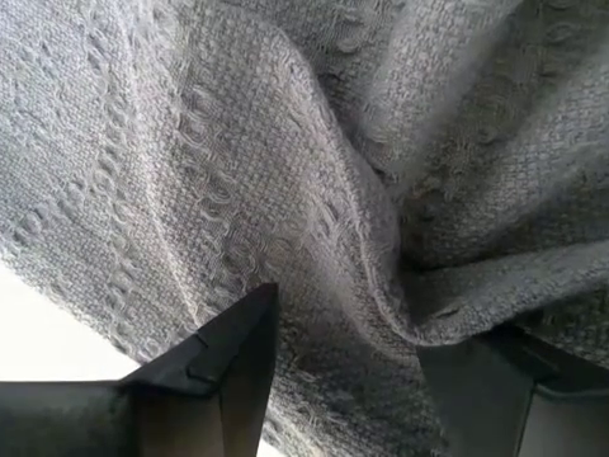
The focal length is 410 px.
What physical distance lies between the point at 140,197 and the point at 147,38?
0.04 metres

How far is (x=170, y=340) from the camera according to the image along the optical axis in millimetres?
129

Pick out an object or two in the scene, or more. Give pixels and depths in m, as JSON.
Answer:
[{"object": "towel", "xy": [405, 298], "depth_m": 0.089}]

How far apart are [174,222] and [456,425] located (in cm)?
8.3

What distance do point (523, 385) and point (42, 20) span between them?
0.525 ft

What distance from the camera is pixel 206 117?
0.10m

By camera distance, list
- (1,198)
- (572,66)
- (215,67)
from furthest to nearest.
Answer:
(1,198) → (215,67) → (572,66)

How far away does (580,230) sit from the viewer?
82 mm

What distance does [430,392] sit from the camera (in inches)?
3.64

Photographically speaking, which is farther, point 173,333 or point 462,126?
point 173,333

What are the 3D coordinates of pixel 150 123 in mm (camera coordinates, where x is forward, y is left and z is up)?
(111, 41, 28)

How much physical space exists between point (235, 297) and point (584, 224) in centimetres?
8.3

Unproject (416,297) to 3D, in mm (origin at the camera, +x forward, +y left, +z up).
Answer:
(89, -25, -15)

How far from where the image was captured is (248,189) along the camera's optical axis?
0.348ft

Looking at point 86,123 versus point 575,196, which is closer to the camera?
point 575,196

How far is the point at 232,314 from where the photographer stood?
0.08m

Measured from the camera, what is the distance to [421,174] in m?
0.09

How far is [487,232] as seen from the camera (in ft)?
0.28
